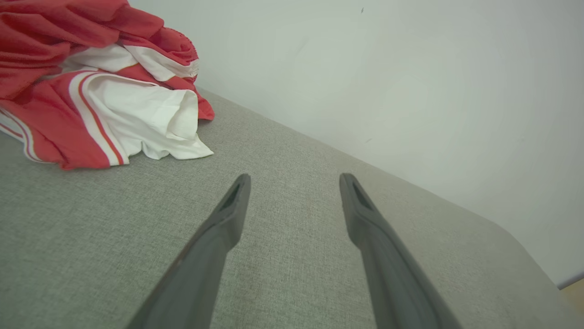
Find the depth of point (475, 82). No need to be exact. 50 centimeters
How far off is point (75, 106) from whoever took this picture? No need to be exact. 18 centimeters
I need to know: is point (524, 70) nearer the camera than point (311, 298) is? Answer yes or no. no
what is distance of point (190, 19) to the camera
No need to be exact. 47 centimeters
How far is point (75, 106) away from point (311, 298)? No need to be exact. 26 centimeters
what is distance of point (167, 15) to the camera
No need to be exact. 47 centimeters
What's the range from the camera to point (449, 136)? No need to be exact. 58 centimeters
